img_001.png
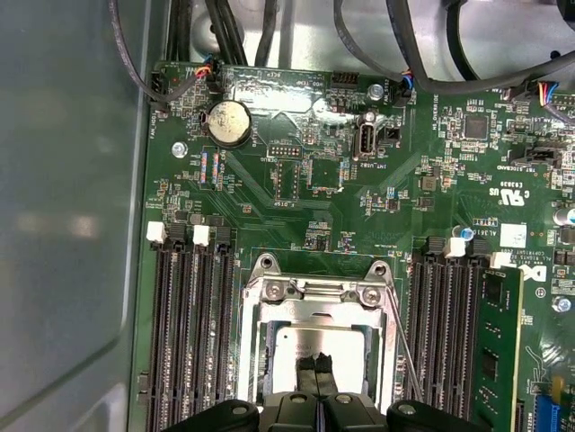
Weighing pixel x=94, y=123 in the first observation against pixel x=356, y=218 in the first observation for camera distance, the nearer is pixel x=94, y=123 in the first observation.
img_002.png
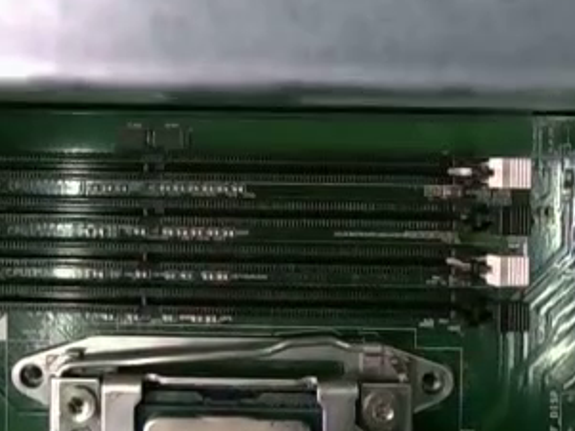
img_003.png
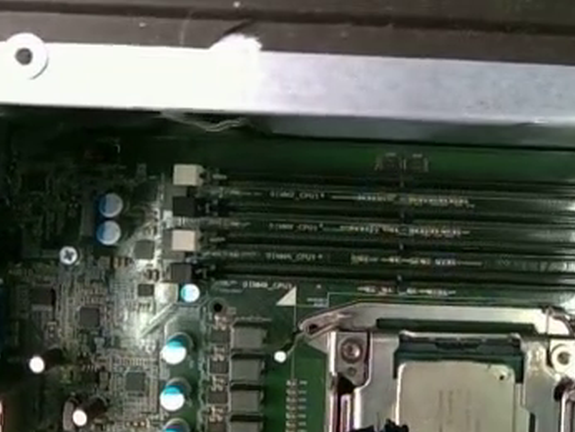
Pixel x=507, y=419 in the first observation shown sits 146 millimetres from the camera.
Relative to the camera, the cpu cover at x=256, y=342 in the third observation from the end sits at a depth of 170 millimetres.
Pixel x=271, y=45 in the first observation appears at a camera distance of 191 millimetres.
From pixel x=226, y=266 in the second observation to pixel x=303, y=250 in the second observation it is 18 millimetres.
